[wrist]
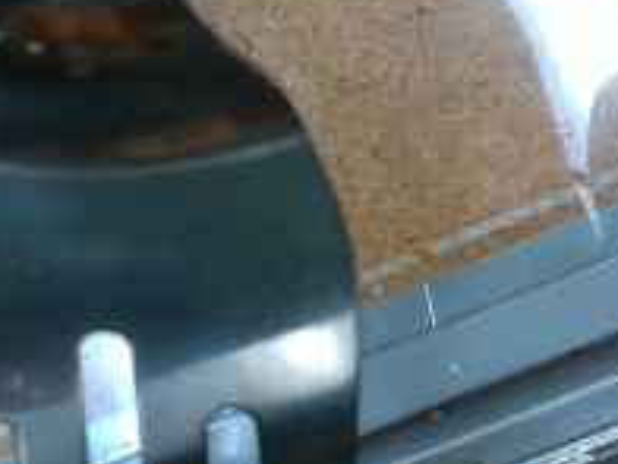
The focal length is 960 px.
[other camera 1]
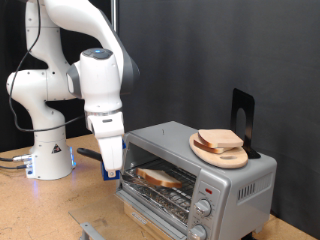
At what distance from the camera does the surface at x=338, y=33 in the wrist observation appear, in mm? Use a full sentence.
The camera is separated from the surface at x=338, y=33 in the wrist observation by 252 millimetres.
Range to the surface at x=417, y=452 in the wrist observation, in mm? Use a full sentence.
The distance from the camera to the surface at x=417, y=452 in the wrist observation comes out to 189 millimetres.
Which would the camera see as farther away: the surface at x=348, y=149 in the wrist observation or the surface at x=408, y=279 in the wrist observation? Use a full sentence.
Between the surface at x=348, y=149 in the wrist observation and the surface at x=408, y=279 in the wrist observation, the object deeper in the scene is the surface at x=348, y=149 in the wrist observation.
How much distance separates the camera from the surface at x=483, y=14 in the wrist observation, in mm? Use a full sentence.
The camera sees the surface at x=483, y=14 in the wrist observation at a depth of 253 millimetres.
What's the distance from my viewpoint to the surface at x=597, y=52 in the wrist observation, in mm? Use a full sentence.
Along the camera's viewing axis, the surface at x=597, y=52 in the wrist observation is 256 millimetres out.
